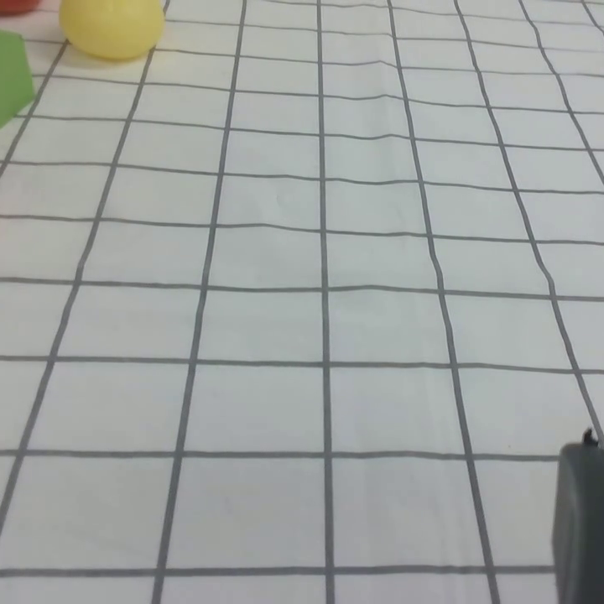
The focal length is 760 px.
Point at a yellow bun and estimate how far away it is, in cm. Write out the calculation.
Location: (113, 28)
Endpoints: (63, 30), (162, 30)
Span in pixels = 162 - 63 = 99 px
Physical span ≈ 5.4 cm
Depth = focal length · physical span / span in pixels = 760 · 5.4 / 99 = 41.5 cm
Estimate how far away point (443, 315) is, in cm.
31.8
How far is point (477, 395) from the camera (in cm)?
28.8
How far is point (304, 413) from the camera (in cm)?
27.5
